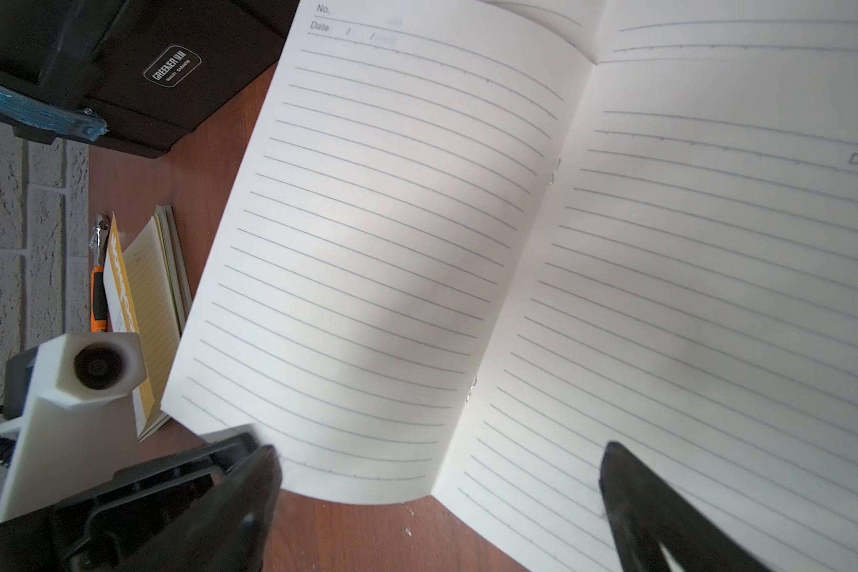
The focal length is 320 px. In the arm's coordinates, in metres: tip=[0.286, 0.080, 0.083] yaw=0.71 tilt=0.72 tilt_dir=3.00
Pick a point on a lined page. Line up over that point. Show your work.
Lined page: pixel (405, 146)
Where the gripper would land: (519, 398)
Gap right in the image ≈ -0.043 m
Gap up in the image ≈ 0.115 m
Image right, in the arm's axes = (cos(yaw), sin(yaw)) = (cos(0.71), sin(0.71)) = (0.758, 0.652)
Image up, in the arm's axes = (-sin(yaw), cos(yaw)) = (-0.652, 0.758)
Move = gap right × image right + gap up × image up = -0.043 × (0.758, 0.652) + 0.115 × (-0.652, 0.758) = (-0.108, 0.059) m
Target = tip + move = (0.286, 0.080) + (-0.108, 0.059) = (0.178, 0.139) m
Distance to move = √((-0.108)² + 0.059²) = 0.123 m
Lined up to begin with (within 0.02 m)? 0.123 ≥ 0.02, so no
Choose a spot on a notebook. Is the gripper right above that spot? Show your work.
Notebook: pixel (541, 253)
Where the gripper would land: (519, 398)
Gap right in the image ≈ 0.013 m
Gap up in the image ≈ 0.067 m
Image right, in the arm's axes = (cos(yaw), sin(yaw)) = (cos(0.71), sin(0.71)) = (0.758, 0.652)
Image up, in the arm's axes = (-sin(yaw), cos(yaw)) = (-0.652, 0.758)
Move = gap right × image right + gap up × image up = 0.013 × (0.758, 0.652) + 0.067 × (-0.652, 0.758) = (-0.034, 0.059) m
Target = tip + move = (0.286, 0.080) + (-0.034, 0.059) = (0.252, 0.139) m
Distance to move = √((-0.034)² + 0.059²) = 0.068 m
Lined up (within 0.02 m)? 0.068 ≥ 0.02, so no
